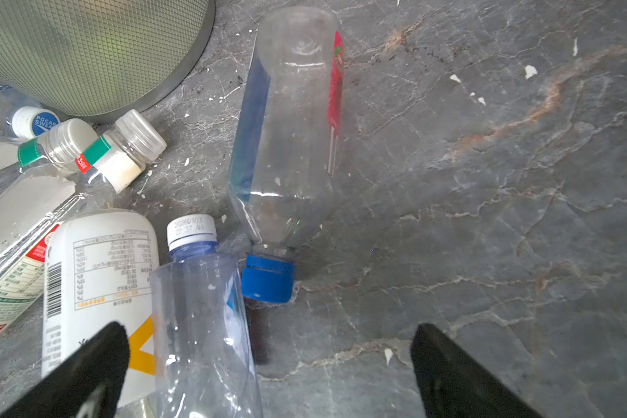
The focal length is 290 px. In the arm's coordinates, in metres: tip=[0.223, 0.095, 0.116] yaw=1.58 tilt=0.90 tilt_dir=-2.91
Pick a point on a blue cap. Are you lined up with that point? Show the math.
Blue cap: pixel (268, 281)
Going straight down, the gripper lands at: (311, 317)
Gap right in the image ≈ -0.018 m
Gap up in the image ≈ 0.018 m
Image right, in the arm's axes = (cos(yaw), sin(yaw)) = (cos(1.58), sin(1.58)) = (-0.009, 1.000)
Image up, in the arm's axes = (-sin(yaw), cos(yaw)) = (-1.000, -0.009)
Move = gap right * image right + gap up * image up = -0.018 * (-0.009, 1.000) + 0.018 * (-1.000, -0.009) = (-0.018, -0.018) m
New position = tip + move = (0.223, 0.095) + (-0.018, -0.018) = (0.205, 0.077) m
Distance to move = sqrt((-0.018)^2 + (-0.018)^2) = 0.025 m
Lined up (within 0.02 m)? 0.025 >= 0.02, so no
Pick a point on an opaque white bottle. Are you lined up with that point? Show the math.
Opaque white bottle: pixel (98, 268)
Going straight down, the gripper lands at: (311, 317)
Gap right in the image ≈ -0.115 m
Gap up in the image ≈ 0.026 m
Image right, in the arm's axes = (cos(yaw), sin(yaw)) = (cos(1.58), sin(1.58)) = (-0.009, 1.000)
Image up, in the arm's axes = (-sin(yaw), cos(yaw)) = (-1.000, -0.009)
Move = gap right * image right + gap up * image up = -0.115 * (-0.009, 1.000) + 0.026 * (-1.000, -0.009) = (-0.025, -0.115) m
New position = tip + move = (0.223, 0.095) + (-0.025, -0.115) = (0.198, -0.020) m
Distance to move = sqrt((-0.025)^2 + (-0.115)^2) = 0.118 m
Lined up (within 0.02 m)? 0.118 >= 0.02, so no
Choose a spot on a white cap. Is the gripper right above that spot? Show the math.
White cap: pixel (192, 232)
Going straight down, the gripper lands at: (311, 317)
Gap right in the image ≈ -0.069 m
Gap up in the image ≈ 0.048 m
Image right, in the arm's axes = (cos(yaw), sin(yaw)) = (cos(1.58), sin(1.58)) = (-0.009, 1.000)
Image up, in the arm's axes = (-sin(yaw), cos(yaw)) = (-1.000, -0.009)
Move = gap right * image right + gap up * image up = -0.069 * (-0.009, 1.000) + 0.048 * (-1.000, -0.009) = (-0.047, -0.069) m
New position = tip + move = (0.223, 0.095) + (-0.047, -0.069) = (0.176, 0.026) m
Distance to move = sqrt((-0.047)^2 + (-0.069)^2) = 0.083 m
Lined up (within 0.02 m)? 0.083 >= 0.02, so no
